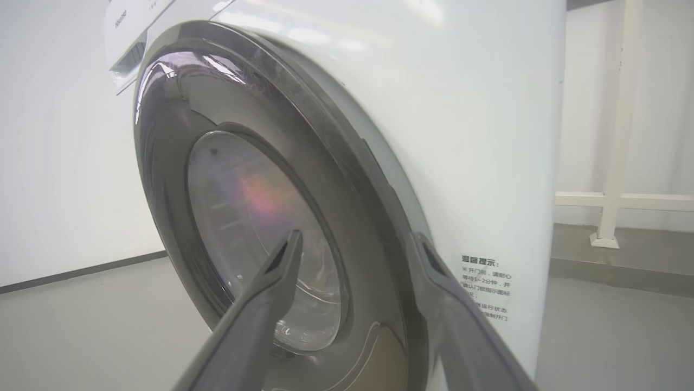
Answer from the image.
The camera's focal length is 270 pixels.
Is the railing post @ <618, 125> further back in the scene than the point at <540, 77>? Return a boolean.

True

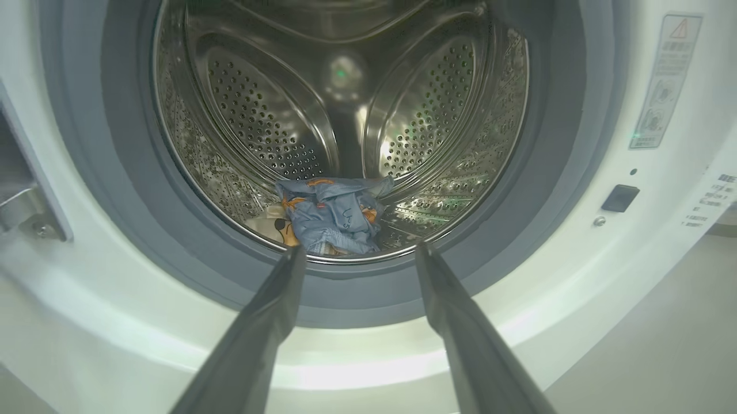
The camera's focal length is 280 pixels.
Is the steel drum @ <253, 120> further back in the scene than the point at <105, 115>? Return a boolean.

True

